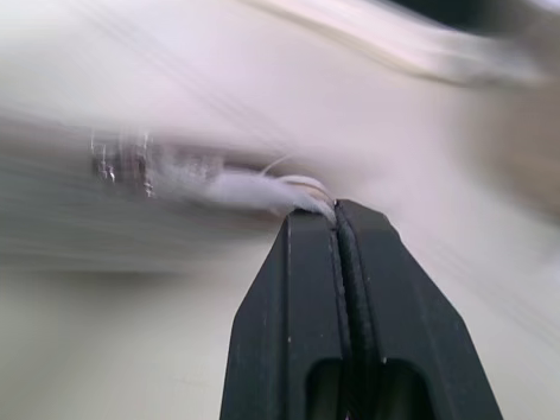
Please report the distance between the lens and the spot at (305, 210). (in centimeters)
about 8.9 centimeters
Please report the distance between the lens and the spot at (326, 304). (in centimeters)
about 6.5 centimeters
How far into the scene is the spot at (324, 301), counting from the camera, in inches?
about 2.6 inches
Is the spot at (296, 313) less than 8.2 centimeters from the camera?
yes
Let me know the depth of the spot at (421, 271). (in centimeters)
about 7.0 centimeters
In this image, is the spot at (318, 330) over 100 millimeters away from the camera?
no
